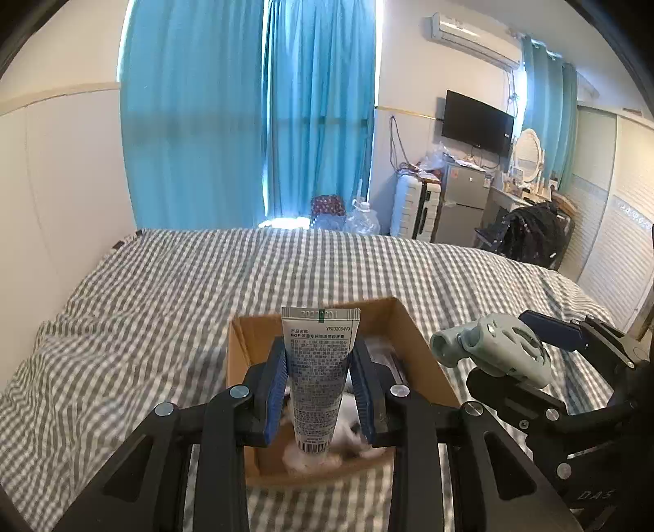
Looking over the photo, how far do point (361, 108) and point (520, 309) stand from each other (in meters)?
1.981

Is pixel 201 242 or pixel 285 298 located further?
pixel 201 242

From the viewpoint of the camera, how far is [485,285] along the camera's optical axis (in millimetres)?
451

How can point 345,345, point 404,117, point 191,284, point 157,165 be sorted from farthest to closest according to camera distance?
point 404,117 > point 157,165 > point 191,284 > point 345,345

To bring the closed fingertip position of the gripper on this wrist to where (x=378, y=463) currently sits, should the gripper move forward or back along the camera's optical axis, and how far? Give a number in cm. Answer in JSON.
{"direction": "forward", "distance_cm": 5.5}

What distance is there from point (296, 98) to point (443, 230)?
1603 millimetres

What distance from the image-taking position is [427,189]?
5.082 feet

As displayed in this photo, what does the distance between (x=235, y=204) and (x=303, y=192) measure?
32.67 inches

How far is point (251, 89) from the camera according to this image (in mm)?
1366

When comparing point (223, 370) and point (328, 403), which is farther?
point (223, 370)

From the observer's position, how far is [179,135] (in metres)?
0.800

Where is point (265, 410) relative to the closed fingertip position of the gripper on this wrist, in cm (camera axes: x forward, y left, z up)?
(-6.1, 1.6, -0.6)

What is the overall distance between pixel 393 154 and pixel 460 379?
1.973m

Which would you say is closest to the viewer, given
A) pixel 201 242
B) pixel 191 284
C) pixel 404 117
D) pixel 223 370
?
pixel 223 370

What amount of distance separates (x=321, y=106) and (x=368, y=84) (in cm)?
45.1

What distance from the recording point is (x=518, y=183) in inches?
61.21

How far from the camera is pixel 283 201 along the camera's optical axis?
2.204 meters

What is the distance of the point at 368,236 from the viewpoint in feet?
1.900

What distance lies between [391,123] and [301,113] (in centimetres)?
74.6

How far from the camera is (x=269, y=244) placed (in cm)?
56.2

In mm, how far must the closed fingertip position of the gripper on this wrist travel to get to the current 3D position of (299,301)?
308

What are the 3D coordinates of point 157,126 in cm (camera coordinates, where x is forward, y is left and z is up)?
(65.4, 59.1, 56.3)

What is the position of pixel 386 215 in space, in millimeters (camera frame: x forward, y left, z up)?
(2123, -598, 565)

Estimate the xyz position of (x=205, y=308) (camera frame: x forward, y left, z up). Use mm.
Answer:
(401, 194, -50)

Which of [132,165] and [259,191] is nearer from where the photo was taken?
[132,165]

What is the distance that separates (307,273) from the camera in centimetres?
48.6

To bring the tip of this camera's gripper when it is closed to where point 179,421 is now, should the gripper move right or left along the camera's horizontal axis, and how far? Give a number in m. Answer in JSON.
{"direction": "left", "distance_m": 0.043}
